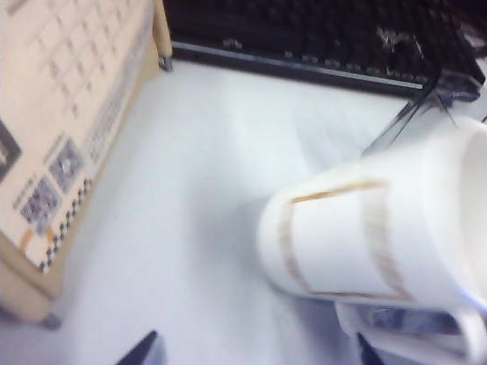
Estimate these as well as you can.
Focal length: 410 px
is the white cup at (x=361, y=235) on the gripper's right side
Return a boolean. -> True
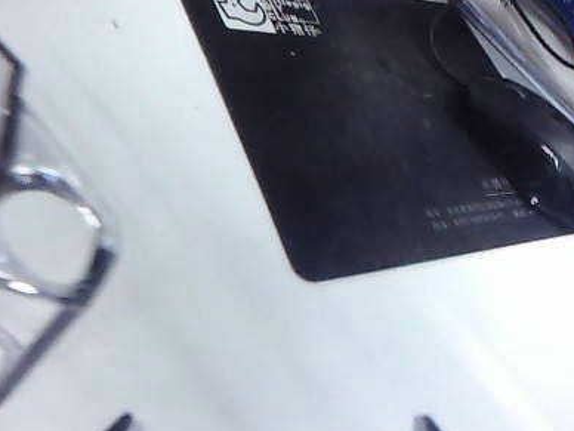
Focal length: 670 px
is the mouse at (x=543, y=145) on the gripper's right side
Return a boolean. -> True
